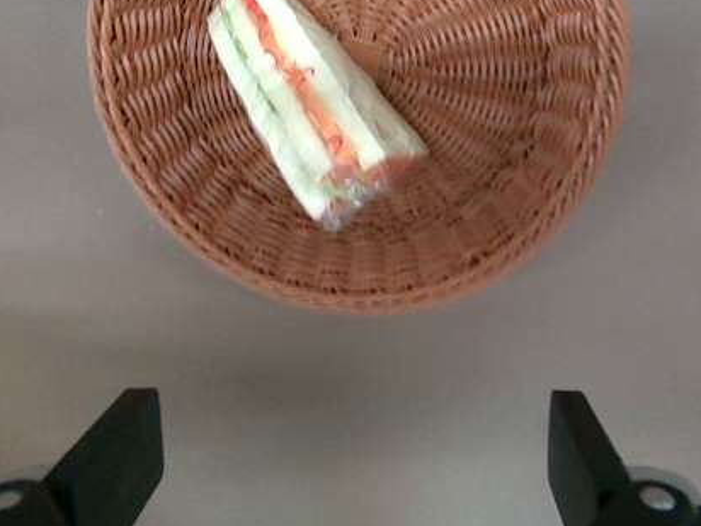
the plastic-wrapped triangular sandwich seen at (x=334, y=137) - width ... 5.8 cm
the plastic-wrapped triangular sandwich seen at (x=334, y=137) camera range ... 30.5 cm
